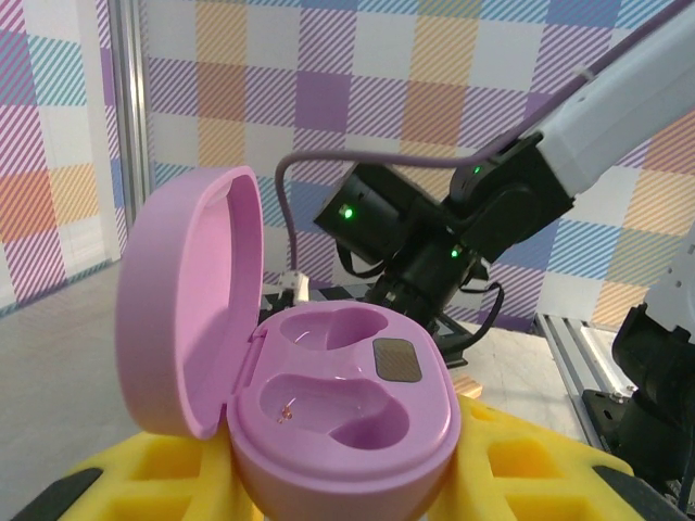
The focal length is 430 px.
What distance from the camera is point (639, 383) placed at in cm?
36.9

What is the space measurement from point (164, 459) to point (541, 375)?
56.0 cm

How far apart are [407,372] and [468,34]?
2.142 feet

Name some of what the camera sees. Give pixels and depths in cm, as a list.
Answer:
- case [342,407]: 7.3 cm

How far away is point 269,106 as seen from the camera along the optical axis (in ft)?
2.31

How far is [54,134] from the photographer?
2.035 ft

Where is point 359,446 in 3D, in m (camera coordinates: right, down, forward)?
(0.003, 0.031, 0.071)

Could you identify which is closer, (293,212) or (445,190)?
(445,190)

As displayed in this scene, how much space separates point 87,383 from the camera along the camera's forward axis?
0.44 metres

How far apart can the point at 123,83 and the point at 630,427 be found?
0.85 meters

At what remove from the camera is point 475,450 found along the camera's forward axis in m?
0.06

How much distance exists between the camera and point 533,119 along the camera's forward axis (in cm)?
30.9

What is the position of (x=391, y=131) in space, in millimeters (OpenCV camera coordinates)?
(79, -205, 671)

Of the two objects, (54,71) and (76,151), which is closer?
(54,71)

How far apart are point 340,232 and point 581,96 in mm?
186

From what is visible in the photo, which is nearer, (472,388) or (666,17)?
(666,17)

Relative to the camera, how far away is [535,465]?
0.07 metres

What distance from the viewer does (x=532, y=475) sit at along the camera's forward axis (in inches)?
2.61
